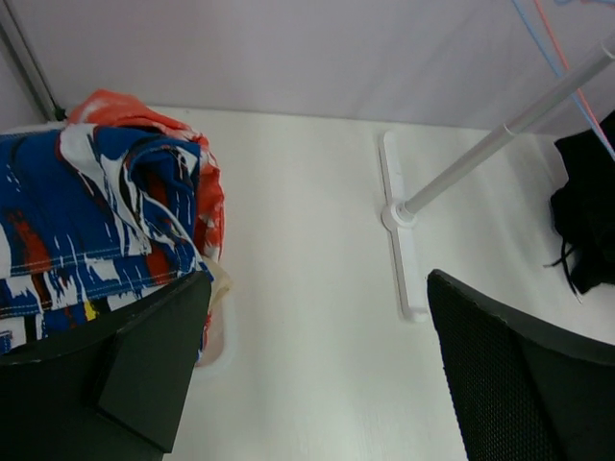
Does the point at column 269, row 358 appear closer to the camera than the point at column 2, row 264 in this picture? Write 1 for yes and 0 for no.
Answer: 0
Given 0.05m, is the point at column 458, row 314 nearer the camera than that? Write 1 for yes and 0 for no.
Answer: 0
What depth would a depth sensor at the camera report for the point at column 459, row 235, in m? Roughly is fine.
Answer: Looking through the camera, the point at column 459, row 235 is about 0.69m away.
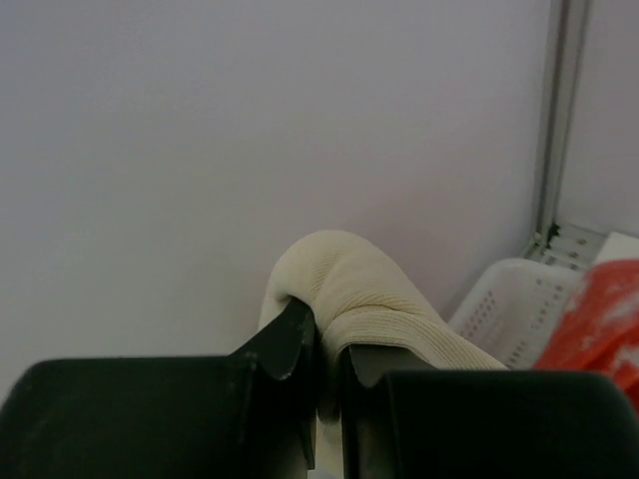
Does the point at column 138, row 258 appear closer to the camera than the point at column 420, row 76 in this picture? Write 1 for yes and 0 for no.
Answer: 1
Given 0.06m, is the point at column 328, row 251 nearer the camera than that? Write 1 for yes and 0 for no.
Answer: 0
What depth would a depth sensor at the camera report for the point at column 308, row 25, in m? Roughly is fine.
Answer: Looking through the camera, the point at column 308, row 25 is about 0.21m away.
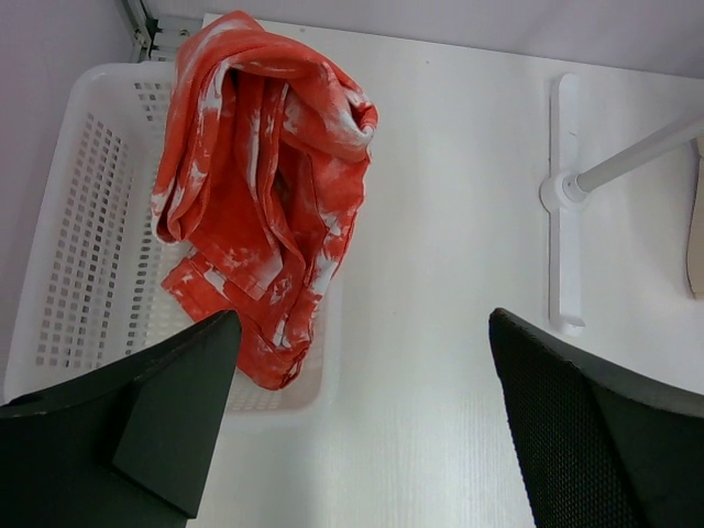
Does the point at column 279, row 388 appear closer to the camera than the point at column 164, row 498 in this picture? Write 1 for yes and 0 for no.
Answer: 0
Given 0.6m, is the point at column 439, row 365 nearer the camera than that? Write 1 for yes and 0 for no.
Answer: 1
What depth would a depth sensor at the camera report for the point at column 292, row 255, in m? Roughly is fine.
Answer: Looking through the camera, the point at column 292, row 255 is about 0.41m away.
